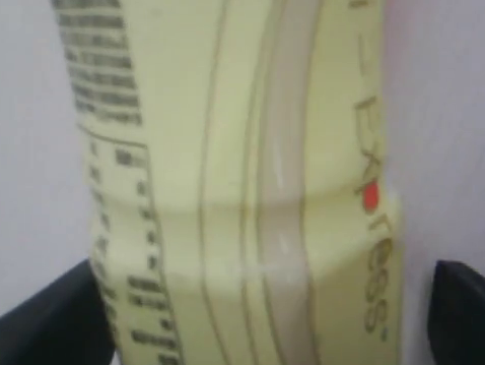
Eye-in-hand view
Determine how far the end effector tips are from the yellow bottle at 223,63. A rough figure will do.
Approximately 7 centimeters.
